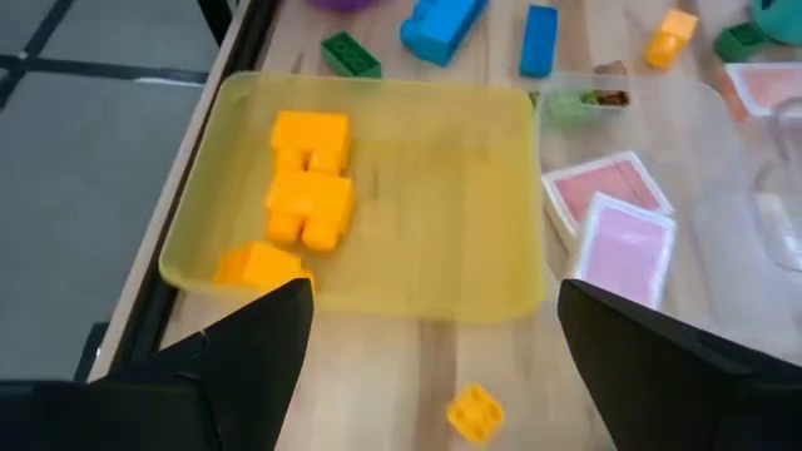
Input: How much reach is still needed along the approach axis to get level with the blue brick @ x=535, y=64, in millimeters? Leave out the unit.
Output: 348
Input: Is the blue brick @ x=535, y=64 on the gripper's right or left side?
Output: right
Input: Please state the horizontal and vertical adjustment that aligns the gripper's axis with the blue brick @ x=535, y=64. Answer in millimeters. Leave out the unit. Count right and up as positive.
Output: 123, 73
